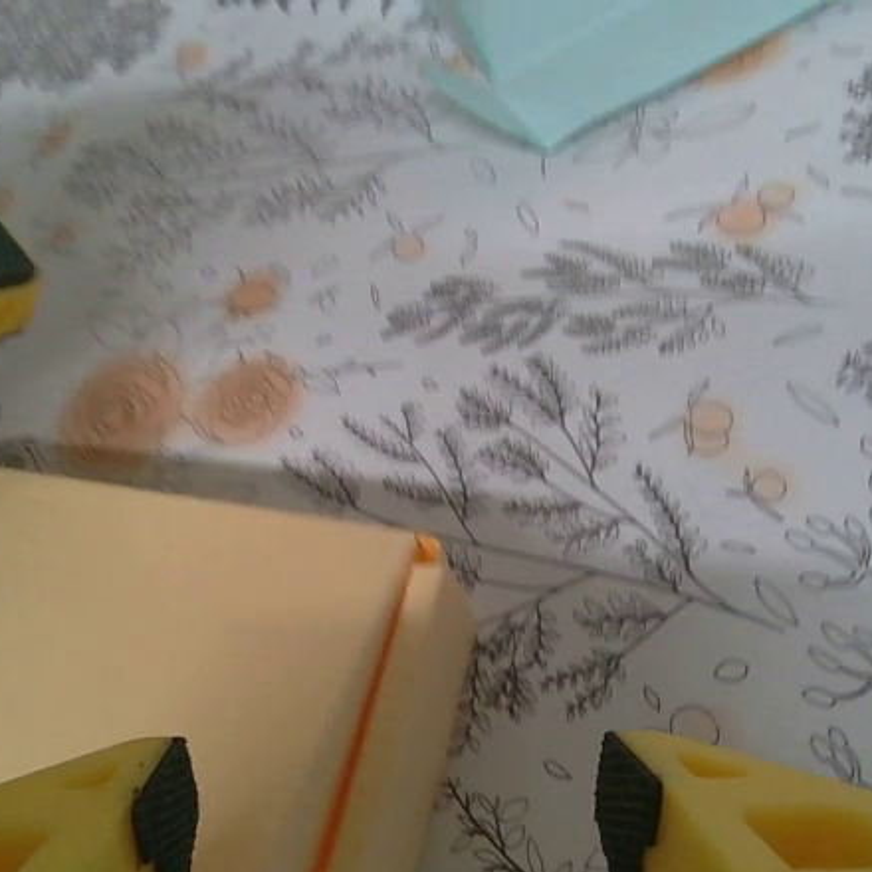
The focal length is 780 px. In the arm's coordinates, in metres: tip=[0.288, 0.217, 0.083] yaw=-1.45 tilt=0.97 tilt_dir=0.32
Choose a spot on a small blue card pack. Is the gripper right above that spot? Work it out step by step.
Small blue card pack: pixel (565, 64)
Spot straight below the gripper: (497, 819)
Error right in the image ≈ 0.041 m
Error up in the image ≈ 0.212 m
Image right, in the arm's axes = (cos(yaw), sin(yaw)) = (cos(-1.45), sin(-1.45)) = (0.121, -0.993)
Image up, in the arm's axes = (-sin(yaw), cos(yaw)) = (0.993, 0.121)
Move = error right * image right + error up * image up = 0.041 * (0.121, -0.993) + 0.212 * (0.993, 0.121) = (0.215, -0.015) m
New position = tip + move = (0.288, 0.217) + (0.215, -0.015) = (0.503, 0.202) m
Distance to move = sqrt(0.215^2 + (-0.015)^2) = 0.216 m
Lined up (within 0.02 m)? 0.216 >= 0.02, so no
